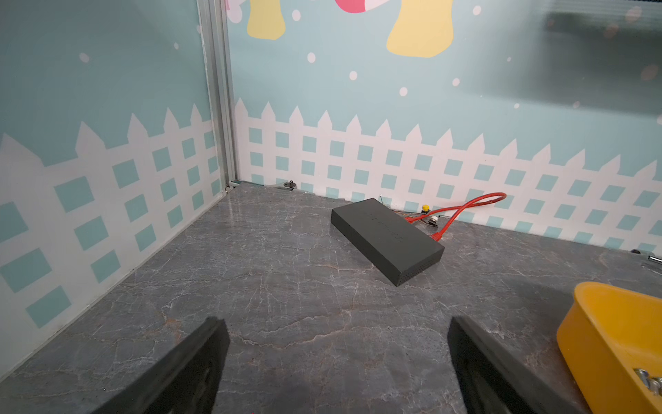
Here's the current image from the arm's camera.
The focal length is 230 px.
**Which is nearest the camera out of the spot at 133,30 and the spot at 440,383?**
the spot at 440,383

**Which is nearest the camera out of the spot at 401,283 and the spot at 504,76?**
the spot at 401,283

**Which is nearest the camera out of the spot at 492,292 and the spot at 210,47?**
the spot at 492,292

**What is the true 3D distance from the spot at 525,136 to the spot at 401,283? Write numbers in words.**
thirty-six centimetres

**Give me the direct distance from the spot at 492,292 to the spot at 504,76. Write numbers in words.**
thirty-three centimetres

